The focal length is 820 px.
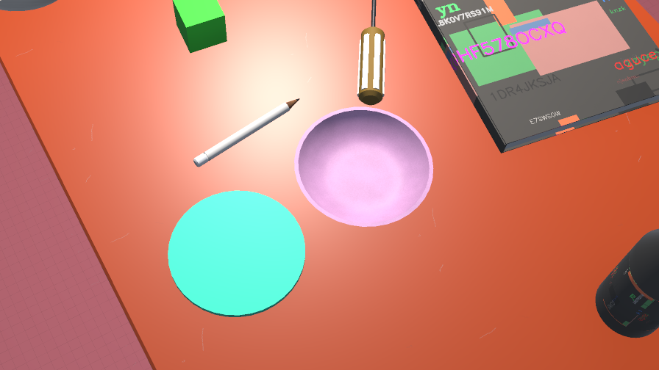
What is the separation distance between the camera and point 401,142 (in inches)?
25.07

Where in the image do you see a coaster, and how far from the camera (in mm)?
(236, 253), 592 mm

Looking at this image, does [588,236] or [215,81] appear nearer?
[588,236]

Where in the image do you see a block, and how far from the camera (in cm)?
(200, 23), 65.7 cm

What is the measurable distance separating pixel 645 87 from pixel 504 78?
116mm

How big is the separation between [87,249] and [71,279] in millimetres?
55

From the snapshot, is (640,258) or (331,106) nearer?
(640,258)

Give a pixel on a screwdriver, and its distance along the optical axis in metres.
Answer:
(371, 63), 0.661 metres

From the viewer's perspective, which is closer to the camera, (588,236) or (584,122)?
(588,236)

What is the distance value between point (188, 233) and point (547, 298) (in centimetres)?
26.3

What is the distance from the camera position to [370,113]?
0.638m

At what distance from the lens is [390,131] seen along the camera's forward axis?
2.099ft

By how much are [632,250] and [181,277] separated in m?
0.306

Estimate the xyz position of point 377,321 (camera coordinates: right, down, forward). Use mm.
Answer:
(34, 96, 577)

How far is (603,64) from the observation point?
2.235 feet

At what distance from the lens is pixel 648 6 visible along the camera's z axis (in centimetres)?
168.0

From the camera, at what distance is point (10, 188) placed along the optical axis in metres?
1.404

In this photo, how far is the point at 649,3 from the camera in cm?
168.5

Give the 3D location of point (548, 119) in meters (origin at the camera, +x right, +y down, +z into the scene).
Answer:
(0.173, -0.052, 0.651)

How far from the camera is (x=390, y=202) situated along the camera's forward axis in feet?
2.027

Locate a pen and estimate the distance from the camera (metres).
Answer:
(243,133), 0.638 metres
